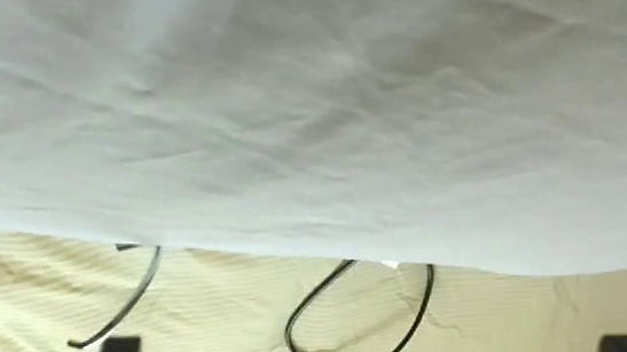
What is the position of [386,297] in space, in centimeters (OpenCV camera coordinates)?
(5.8, 9.9, 68.5)

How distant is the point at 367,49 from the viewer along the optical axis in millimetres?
184

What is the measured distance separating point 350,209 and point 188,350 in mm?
457

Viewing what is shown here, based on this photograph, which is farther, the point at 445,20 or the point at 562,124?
the point at 562,124

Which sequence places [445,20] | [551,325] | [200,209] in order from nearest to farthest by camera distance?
[445,20] < [200,209] < [551,325]

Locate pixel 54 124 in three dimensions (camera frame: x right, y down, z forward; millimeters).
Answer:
(-61, -12, 195)

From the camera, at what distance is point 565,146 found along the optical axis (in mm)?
223

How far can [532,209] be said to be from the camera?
24.8 centimetres

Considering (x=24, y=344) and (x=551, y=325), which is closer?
(x=24, y=344)

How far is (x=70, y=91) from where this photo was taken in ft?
0.611

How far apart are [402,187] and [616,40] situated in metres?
0.065

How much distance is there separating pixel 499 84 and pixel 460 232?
7.0cm

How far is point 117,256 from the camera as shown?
0.545 m

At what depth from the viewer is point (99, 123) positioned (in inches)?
7.76

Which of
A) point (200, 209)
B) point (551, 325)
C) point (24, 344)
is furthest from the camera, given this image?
point (551, 325)

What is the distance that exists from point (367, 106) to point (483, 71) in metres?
0.026

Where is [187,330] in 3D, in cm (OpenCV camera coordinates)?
(-9.8, 12.1, 64.2)

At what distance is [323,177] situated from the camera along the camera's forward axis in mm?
228

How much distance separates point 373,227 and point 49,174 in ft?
0.319

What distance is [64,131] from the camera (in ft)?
0.649

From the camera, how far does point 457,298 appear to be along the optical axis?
0.710 metres

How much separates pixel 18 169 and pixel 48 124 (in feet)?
0.073

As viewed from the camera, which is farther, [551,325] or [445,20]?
[551,325]
